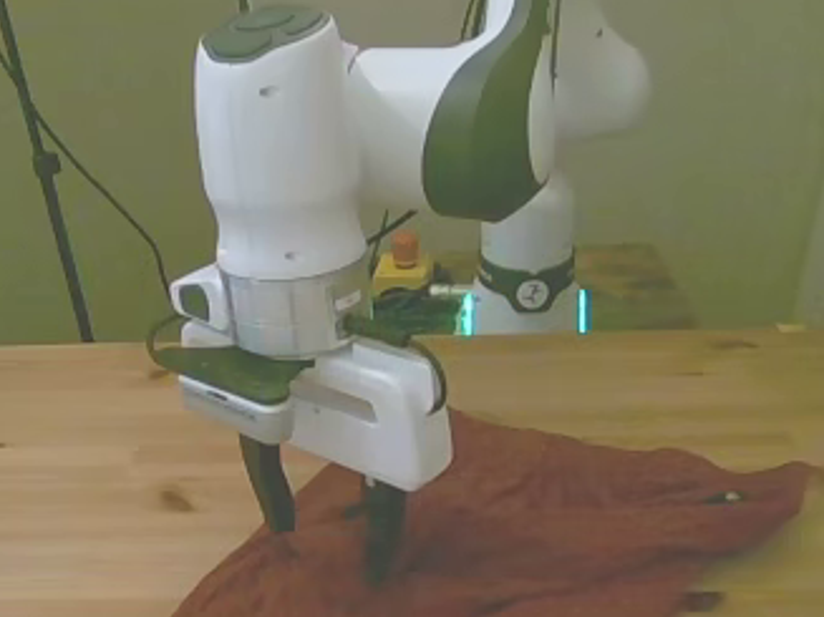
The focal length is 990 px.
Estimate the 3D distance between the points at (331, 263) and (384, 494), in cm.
15.3
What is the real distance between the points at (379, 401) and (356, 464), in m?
0.055
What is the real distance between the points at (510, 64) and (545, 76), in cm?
3.2
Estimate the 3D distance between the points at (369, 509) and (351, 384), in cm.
9.3
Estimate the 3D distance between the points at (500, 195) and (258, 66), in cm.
15.2
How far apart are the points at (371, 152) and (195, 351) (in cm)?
18.0
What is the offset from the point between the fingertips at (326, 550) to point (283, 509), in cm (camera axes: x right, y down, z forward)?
-3.1, -2.6, 1.6
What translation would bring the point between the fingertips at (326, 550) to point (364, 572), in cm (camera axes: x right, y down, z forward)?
2.7, 0.9, -3.9
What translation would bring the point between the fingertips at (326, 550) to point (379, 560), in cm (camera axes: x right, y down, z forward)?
3.7, 0.2, -3.5
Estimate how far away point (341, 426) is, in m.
0.586
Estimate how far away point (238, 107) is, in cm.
49.8
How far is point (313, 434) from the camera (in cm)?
60.7
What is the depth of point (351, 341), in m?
0.570
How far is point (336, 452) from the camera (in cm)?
59.9
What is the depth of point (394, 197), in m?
0.587
